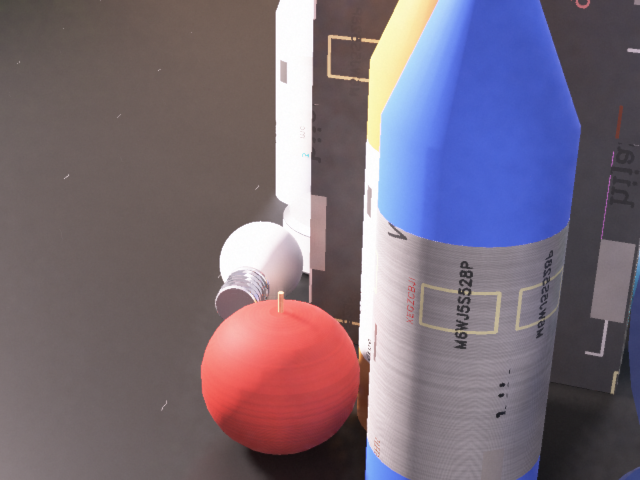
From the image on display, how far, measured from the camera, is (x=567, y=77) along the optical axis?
524 millimetres

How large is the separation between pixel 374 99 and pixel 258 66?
679 millimetres

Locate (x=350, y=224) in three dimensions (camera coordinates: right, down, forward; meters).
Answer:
(0.017, -0.009, 0.596)

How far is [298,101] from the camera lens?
2.536ft

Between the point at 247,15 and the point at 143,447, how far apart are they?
89.8cm

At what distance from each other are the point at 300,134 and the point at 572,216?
27.9cm

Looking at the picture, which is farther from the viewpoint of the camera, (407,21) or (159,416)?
(159,416)

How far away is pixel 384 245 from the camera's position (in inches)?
16.69

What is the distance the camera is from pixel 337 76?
0.56 m

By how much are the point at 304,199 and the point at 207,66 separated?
17.76 inches

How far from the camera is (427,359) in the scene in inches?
16.66

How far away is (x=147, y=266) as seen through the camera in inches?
28.10

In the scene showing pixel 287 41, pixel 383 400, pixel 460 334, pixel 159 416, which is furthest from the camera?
pixel 287 41

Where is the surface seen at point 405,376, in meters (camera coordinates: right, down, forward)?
(0.034, 0.054, 0.433)

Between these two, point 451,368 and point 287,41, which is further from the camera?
point 287,41

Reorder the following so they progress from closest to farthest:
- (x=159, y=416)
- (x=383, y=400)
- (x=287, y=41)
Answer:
(x=383, y=400) < (x=159, y=416) < (x=287, y=41)

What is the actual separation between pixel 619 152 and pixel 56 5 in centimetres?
100.7

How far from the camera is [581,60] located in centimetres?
51.9

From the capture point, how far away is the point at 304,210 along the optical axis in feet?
2.34

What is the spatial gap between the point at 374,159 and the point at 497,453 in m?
0.14

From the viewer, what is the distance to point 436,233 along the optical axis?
400 mm

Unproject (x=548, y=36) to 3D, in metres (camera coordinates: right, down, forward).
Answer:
(0.083, -0.074, 0.394)
